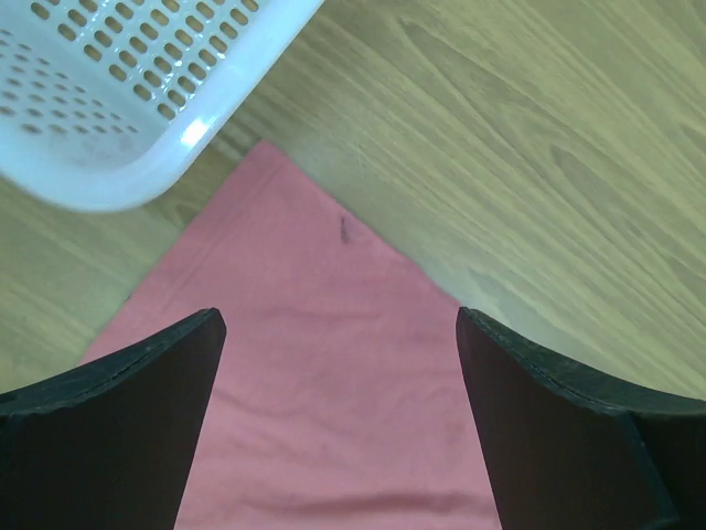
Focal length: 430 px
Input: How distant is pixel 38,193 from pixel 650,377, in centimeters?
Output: 36.1 cm
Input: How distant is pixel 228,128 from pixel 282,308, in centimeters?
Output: 11.0 cm
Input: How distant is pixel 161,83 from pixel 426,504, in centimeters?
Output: 30.7 cm
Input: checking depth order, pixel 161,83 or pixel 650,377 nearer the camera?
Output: pixel 161,83
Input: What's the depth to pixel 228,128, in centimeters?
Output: 24.7 cm
